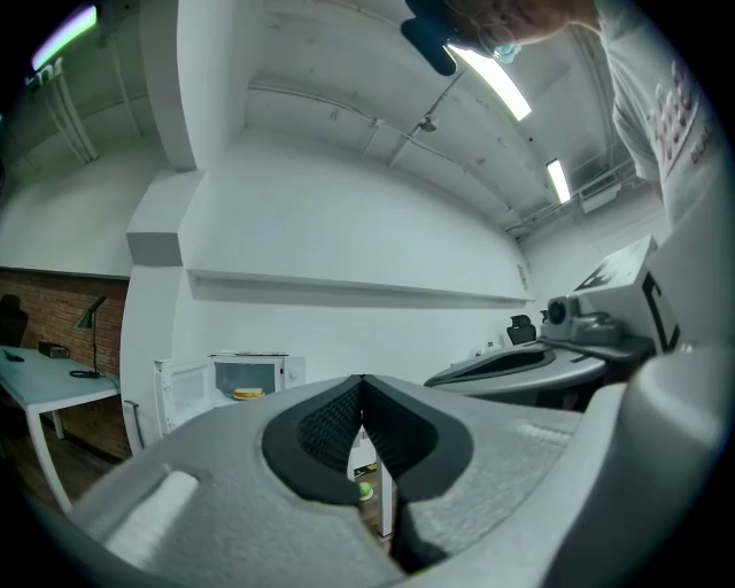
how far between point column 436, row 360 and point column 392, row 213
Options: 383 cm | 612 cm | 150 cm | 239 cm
150 cm
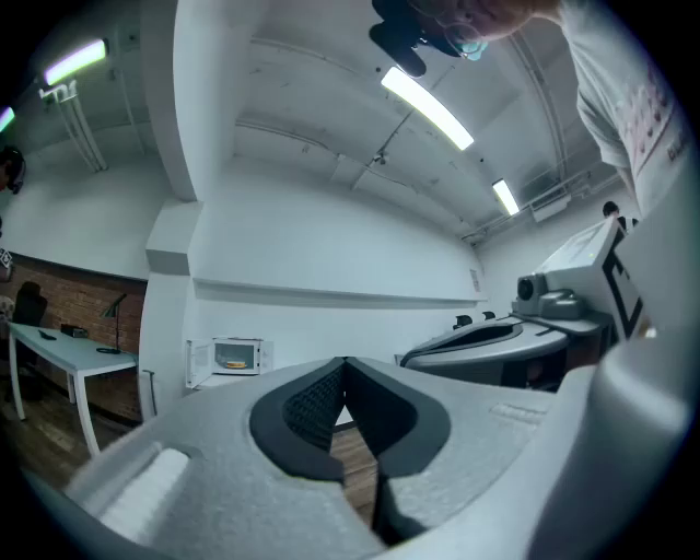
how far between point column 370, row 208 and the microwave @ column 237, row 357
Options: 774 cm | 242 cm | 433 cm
242 cm
